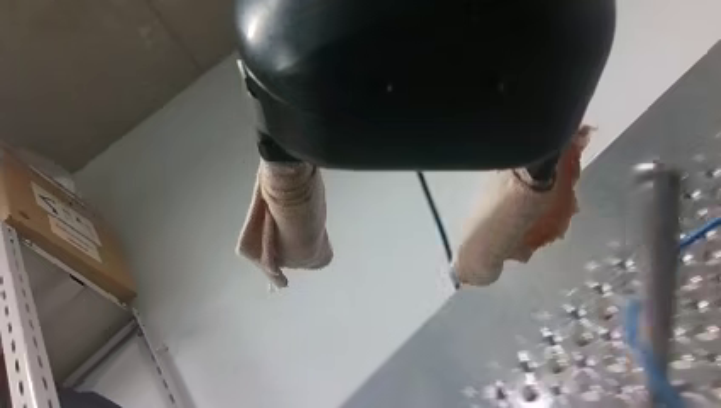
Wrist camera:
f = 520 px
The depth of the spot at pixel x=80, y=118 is 190 centimetres.
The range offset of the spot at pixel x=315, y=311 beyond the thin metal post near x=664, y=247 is 108 centimetres.
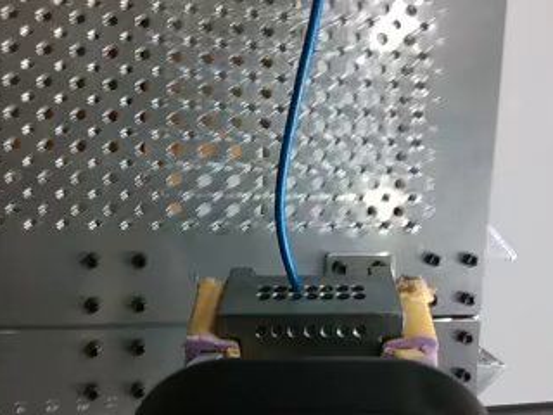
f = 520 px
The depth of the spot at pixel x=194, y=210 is 37 centimetres.
